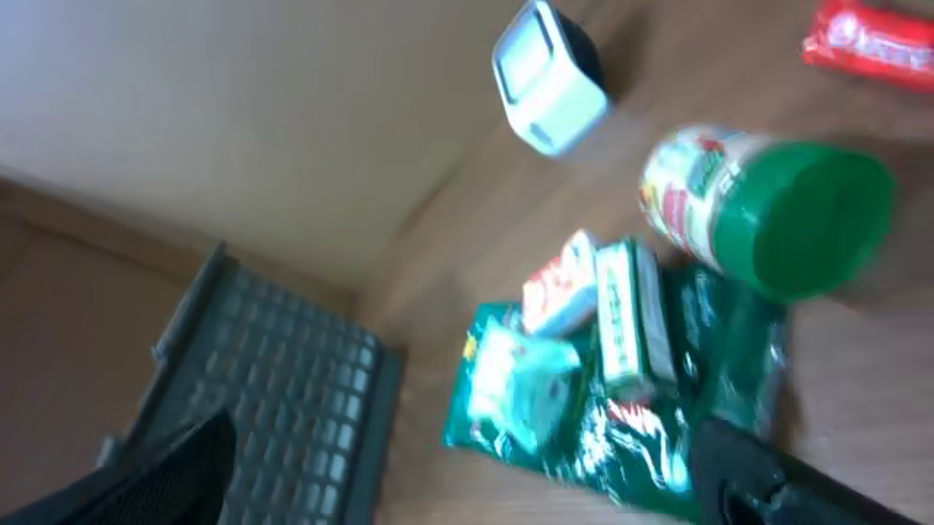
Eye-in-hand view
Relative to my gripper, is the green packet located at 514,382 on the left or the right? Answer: right
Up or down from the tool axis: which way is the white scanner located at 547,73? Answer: up
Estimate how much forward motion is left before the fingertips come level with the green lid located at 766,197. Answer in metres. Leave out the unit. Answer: 0.108
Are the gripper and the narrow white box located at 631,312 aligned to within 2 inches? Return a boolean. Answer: False
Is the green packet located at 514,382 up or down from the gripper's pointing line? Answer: down
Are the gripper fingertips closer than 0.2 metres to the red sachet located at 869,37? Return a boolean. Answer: False
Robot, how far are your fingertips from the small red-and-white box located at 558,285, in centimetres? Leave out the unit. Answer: 25.7
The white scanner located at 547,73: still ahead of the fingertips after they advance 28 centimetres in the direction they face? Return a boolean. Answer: True
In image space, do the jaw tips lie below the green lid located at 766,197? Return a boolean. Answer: True
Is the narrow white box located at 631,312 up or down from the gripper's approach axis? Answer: down
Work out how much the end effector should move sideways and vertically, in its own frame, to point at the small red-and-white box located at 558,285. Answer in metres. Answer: 0.067 to the right and 0.087 down
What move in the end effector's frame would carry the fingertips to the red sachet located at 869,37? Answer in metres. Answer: 0.197 to the right, 0.075 up and 0.183 forward
